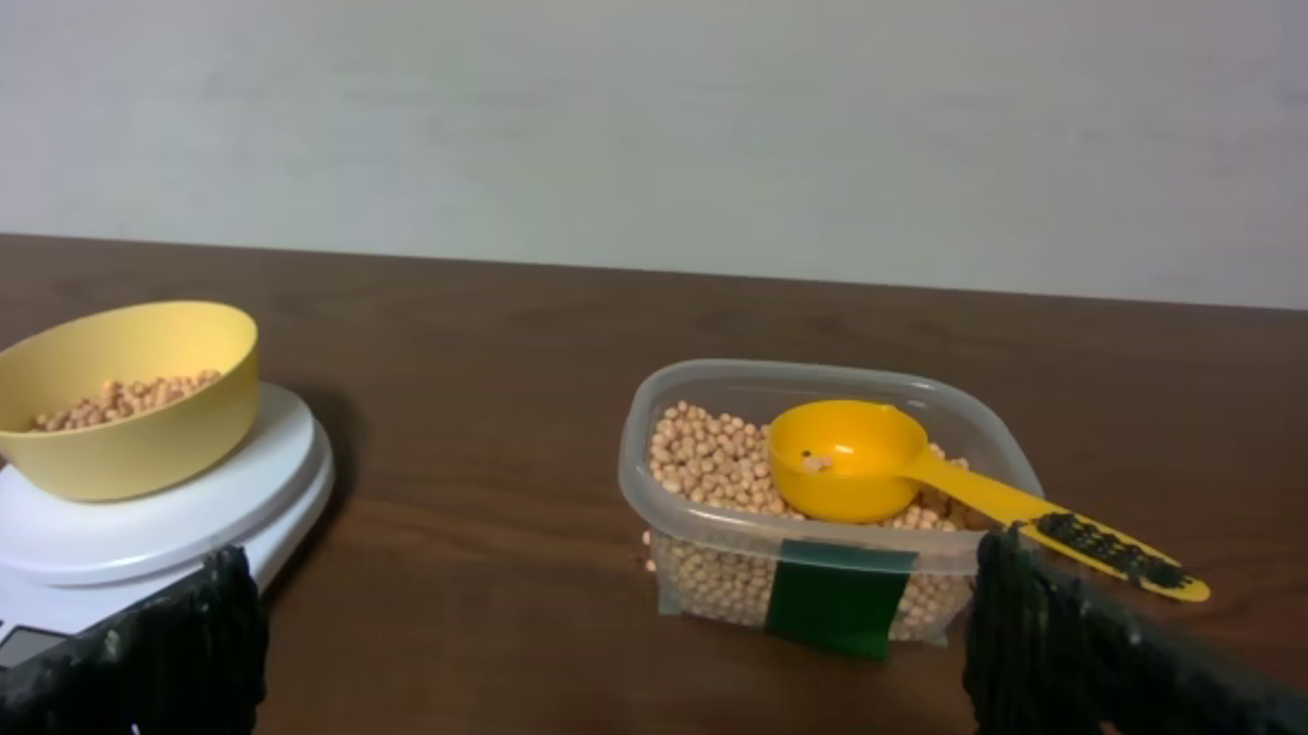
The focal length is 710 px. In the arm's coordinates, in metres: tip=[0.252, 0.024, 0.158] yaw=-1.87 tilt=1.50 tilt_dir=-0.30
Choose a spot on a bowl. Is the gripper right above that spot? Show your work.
Bowl: at (134, 456)
Spot straight below the gripper: below the image
Offset right in the image ~ -0.188 m
Offset up in the image ~ 0.162 m
Image right, in the arm's axes = (cos(yaw), sin(yaw)) = (cos(-1.87), sin(-1.87)) = (-0.295, -0.956)
Image up, in the arm's axes = (-sin(yaw), cos(yaw)) = (0.956, -0.295)
Move = offset right * image right + offset up * image up = -0.188 * (-0.295, -0.956) + 0.162 * (0.956, -0.295) = (0.210, 0.132) m
Goal = tip + move = (0.252, 0.024) + (0.210, 0.132) = (0.462, 0.156) m
Length of the move = sqrt(0.210**2 + 0.132**2) = 0.248 m
Lined up (within 0.02 m)? 0.248 >= 0.02, so no
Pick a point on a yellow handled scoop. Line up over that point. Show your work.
Yellow handled scoop: at (854, 460)
Spot straight below the gripper: below the image
Offset right in the image ~ 0.109 m
Offset up in the image ~ 0.186 m
Image right, in the arm's axes = (cos(yaw), sin(yaw)) = (cos(-1.87), sin(-1.87)) = (-0.295, -0.956)
Image up, in the arm's axes = (-sin(yaw), cos(yaw)) = (0.956, -0.295)
Move = offset right * image right + offset up * image up = 0.109 * (-0.295, -0.956) + 0.186 * (0.956, -0.295) = (0.146, -0.159) m
Goal = tip + move = (0.252, 0.024) + (0.146, -0.159) = (0.398, -0.135) m
Length of the move = sqrt(0.146**2 + (-0.159)**2) = 0.216 m
Lined up before the move (within 0.02 m)? 0.216 >= 0.02, so no
